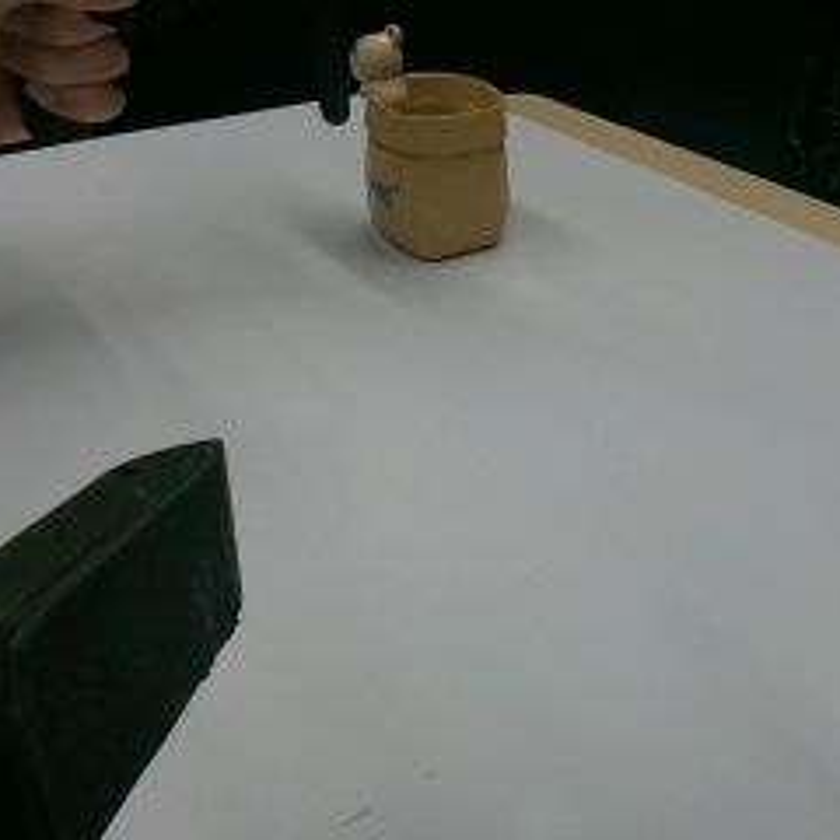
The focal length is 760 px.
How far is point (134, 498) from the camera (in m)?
0.075
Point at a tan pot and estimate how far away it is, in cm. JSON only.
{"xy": [435, 166], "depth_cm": 37.6}
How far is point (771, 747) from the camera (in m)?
0.197
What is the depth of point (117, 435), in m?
0.286
